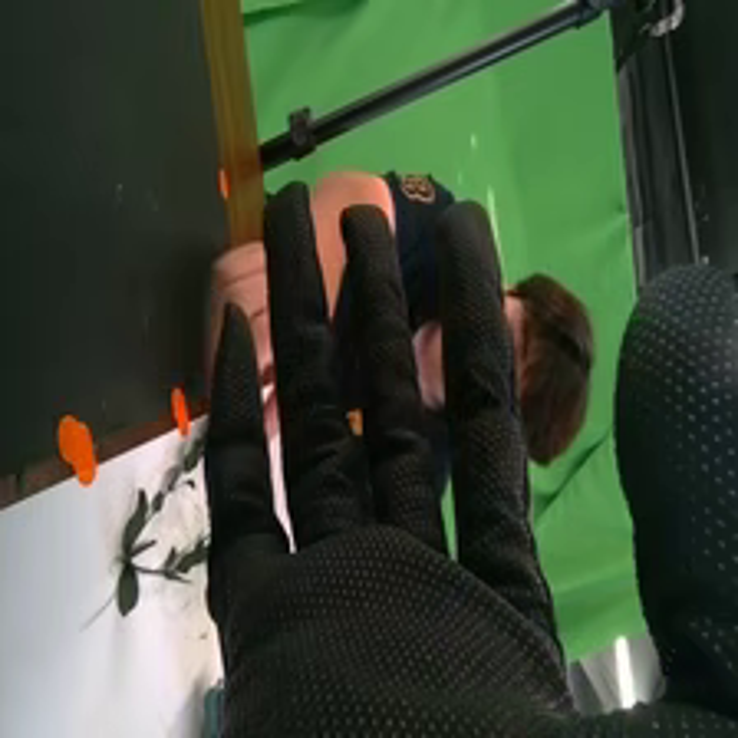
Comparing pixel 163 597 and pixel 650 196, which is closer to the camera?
pixel 163 597

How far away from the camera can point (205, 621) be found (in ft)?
0.86

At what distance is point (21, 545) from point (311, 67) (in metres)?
1.38

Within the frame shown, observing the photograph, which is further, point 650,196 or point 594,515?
point 650,196

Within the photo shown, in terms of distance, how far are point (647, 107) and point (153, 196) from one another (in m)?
3.26

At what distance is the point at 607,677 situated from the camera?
8.242 ft

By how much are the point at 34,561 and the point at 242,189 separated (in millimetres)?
314

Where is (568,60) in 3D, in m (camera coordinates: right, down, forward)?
(0.743, -0.653, 1.402)

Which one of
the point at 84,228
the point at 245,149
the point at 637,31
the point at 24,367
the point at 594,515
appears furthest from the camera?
the point at 637,31

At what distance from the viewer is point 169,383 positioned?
25.5 cm

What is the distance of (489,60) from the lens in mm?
509

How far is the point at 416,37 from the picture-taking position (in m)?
1.34

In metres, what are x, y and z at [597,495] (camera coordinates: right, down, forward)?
(0.812, 0.263, 1.333)

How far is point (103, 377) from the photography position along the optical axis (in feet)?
0.65

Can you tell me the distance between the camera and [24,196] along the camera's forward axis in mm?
168

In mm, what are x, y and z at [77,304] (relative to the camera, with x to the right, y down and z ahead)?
(-151, -18, 188)

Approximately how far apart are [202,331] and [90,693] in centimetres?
16.9

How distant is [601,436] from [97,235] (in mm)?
1511

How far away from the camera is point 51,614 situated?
0.16 metres

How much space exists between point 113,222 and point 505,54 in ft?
1.59

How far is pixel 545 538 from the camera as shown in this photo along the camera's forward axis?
1354mm

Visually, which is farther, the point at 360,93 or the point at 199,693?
the point at 360,93

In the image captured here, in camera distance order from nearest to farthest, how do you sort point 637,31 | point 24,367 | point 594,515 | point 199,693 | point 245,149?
point 24,367 < point 199,693 < point 245,149 < point 594,515 < point 637,31
